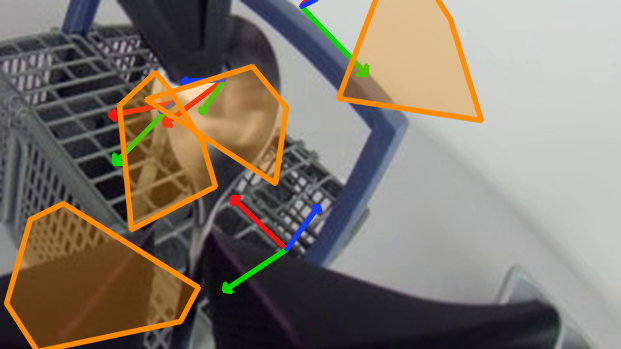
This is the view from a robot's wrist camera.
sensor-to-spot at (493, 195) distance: 71.6 centimetres
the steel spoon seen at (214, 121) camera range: 10.7 centimetres
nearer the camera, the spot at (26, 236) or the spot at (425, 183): the spot at (26, 236)
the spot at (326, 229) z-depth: 21.9 centimetres
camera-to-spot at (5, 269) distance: 26.4 centimetres
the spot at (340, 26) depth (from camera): 77.4 centimetres
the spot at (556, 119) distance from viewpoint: 65.0 centimetres
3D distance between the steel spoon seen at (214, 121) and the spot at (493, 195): 68.6 centimetres
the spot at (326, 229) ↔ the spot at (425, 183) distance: 44.2 centimetres
